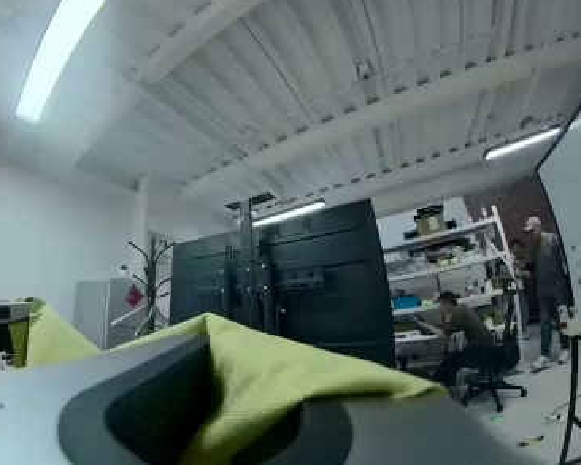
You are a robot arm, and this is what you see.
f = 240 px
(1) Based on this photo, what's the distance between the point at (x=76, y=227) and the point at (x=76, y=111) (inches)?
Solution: 46.7
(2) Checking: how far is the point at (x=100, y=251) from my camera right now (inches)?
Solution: 78.9
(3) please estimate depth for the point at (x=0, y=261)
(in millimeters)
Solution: 1041
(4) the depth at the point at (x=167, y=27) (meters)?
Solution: 1.075
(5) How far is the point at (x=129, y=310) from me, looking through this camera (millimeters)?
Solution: 1598
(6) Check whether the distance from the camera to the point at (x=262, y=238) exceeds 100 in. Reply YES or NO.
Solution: NO
